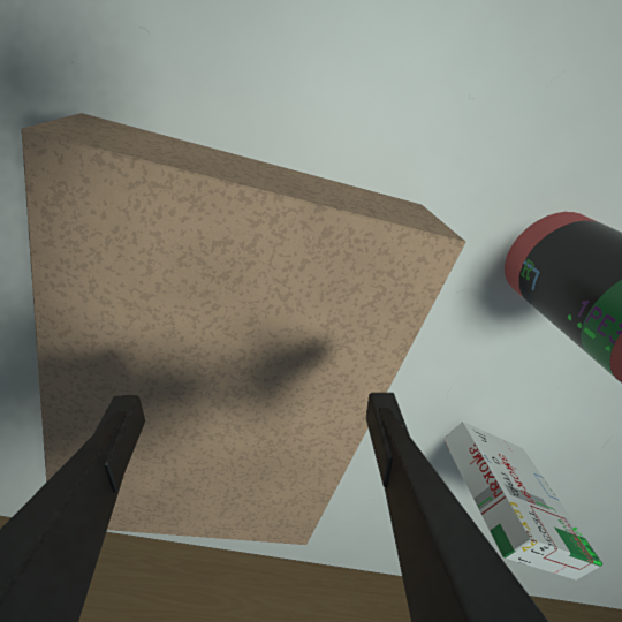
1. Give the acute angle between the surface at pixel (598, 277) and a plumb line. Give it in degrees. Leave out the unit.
0
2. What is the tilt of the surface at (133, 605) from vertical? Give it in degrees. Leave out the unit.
0
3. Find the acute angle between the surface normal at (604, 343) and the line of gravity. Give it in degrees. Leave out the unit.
90
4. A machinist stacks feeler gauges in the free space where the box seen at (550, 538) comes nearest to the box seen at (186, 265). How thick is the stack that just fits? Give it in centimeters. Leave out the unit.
9.7
